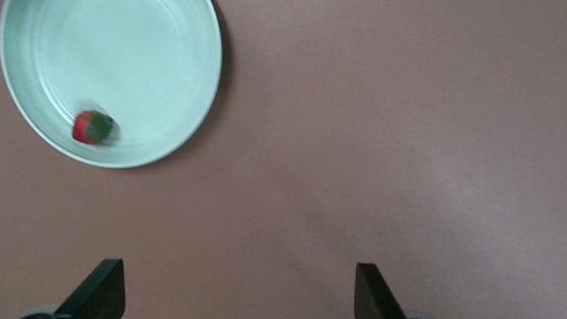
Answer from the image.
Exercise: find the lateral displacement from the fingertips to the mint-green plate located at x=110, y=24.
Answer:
Left 0.128 m.
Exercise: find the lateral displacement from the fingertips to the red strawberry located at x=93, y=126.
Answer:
Left 0.138 m.
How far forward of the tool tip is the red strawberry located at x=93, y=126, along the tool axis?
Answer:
About 0.179 m.
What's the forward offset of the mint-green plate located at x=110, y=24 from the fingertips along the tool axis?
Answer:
About 0.197 m.
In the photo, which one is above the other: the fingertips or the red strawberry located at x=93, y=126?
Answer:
The red strawberry located at x=93, y=126.
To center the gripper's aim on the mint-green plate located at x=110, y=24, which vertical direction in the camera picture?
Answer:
Up.
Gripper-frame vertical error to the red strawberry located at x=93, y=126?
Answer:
Up 0.054 m.
